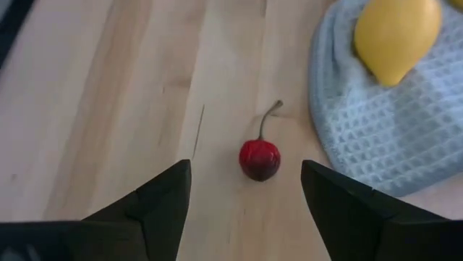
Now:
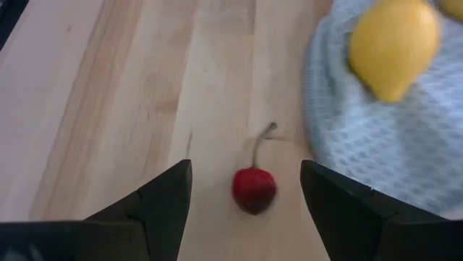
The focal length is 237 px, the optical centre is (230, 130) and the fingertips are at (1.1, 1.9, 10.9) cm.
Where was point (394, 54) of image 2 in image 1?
[395, 42]
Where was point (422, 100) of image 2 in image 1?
[420, 85]
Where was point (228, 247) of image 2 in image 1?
[234, 210]
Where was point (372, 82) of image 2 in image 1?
[373, 67]
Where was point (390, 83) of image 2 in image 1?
[390, 69]
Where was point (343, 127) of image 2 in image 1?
[344, 108]
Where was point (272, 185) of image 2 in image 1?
[276, 155]
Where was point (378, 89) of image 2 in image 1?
[379, 74]
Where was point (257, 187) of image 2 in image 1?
[262, 157]
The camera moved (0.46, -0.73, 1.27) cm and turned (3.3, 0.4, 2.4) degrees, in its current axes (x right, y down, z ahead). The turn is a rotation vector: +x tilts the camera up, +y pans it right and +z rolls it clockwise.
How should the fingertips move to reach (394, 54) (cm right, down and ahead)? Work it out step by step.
Same point in image 1: (395, 42)
Lens distortion: small
Corrected for the turn = (395, 42) rotated by (-3.3, -0.4, -2.4) degrees = (386, 51)
Shift in x = 386 - 394 = -8 px, too small to triangulate
Depth ≈ 12.7 cm
Right of the camera = (x - centre x) × depth / focal length = (394 - 230) × 12.7 / 237 = 8.8 cm
Down from the camera = (y - centre y) × depth / focal length = (54 - 130) × 12.7 / 237 = -4.1 cm
Offset = (right, down, depth) - fingertips = (8.8, -4.1, 12.7) - (1.1, 1.9, 10.9) = (7.7, -6.0, 1.8) cm
Between the fingers? no
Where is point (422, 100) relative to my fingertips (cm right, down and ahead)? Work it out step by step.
Same point in image 1: (420, 85)
Lens distortion: small
Corrected for the turn = (420, 85) rotated by (-3.3, -0.4, -2.4) degrees = (414, 91)
Shift in y = 91 - 100 = -9 px, too small to triangulate
Depth ≈ 14.1 cm
Right of the camera ≈ 11.6 cm
Down from the camera ≈ -1.8 cm
Offset = (right, down, depth) - fingertips = (11.6, -1.8, 14.1) - (1.1, 1.9, 10.9) = (10.5, -3.7, 3.2) cm
Between the fingers? no
